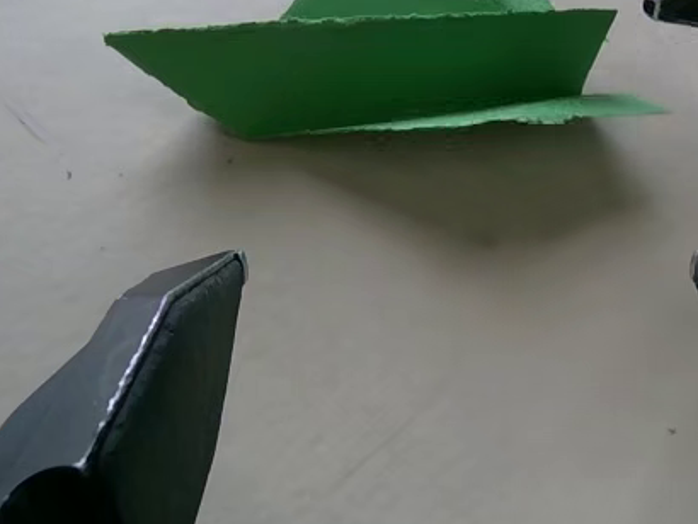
Operator: For this image, determine the depth of the spot at pixel (314, 487). Give it in millimeters.
Robot: 130 mm.
Operator: Is the spot at pixel (257, 138) further back in the scene than the spot at pixel (445, 329)?
Robot: Yes.
Operator: How far back from the lens is the spot at pixel (310, 516)? Give it in millimeters.
Robot: 127 mm.
